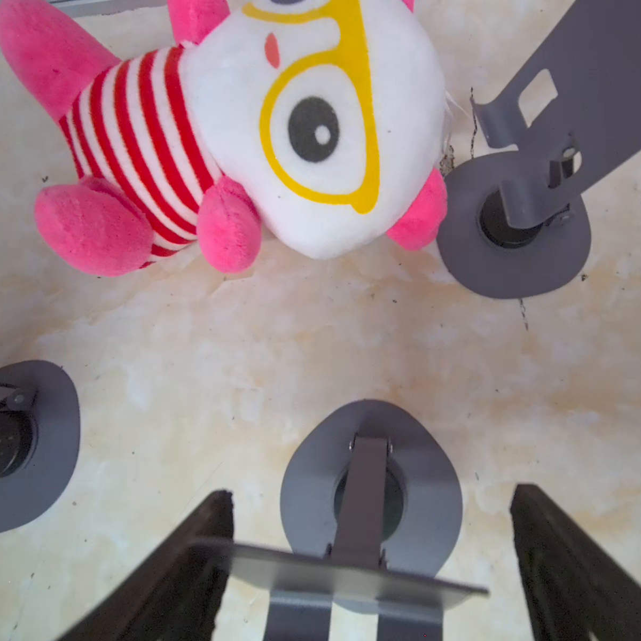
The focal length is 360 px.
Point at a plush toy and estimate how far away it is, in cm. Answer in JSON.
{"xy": [275, 121], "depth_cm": 14.0}
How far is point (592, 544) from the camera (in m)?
0.073
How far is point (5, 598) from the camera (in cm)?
17.8
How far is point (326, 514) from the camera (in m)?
0.173
